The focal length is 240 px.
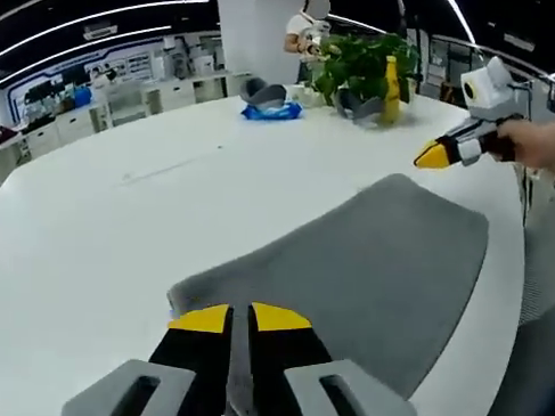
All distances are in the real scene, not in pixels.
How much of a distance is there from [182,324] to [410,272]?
21.6 cm

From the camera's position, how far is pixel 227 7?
2.759 m

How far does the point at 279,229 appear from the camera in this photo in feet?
0.899

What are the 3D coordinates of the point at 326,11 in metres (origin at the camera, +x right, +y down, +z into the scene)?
(0.417, -1.424, 1.321)

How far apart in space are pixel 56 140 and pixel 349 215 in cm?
268.0

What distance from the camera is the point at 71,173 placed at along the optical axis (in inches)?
16.84

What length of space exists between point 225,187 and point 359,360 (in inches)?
11.38

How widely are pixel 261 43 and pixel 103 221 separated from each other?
3314 mm

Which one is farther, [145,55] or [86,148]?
[145,55]

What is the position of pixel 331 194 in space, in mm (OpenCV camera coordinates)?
(75, -18, 332)

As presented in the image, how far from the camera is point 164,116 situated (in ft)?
2.596

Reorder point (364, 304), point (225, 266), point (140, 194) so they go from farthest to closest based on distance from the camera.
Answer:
point (140, 194)
point (225, 266)
point (364, 304)

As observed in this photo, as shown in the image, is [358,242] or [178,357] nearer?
[178,357]

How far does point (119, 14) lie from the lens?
10.966 feet

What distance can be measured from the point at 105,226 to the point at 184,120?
1.826ft

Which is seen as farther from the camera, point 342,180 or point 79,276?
point 342,180

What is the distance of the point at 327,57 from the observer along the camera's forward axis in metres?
0.686

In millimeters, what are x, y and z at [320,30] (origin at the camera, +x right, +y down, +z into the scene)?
(347, -1232, 1342)

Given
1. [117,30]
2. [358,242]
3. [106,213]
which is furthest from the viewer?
[117,30]

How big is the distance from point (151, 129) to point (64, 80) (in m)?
5.495

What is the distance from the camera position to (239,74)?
9.732 feet

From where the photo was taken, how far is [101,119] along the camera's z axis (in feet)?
6.336

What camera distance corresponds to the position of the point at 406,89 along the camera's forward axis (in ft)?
2.053
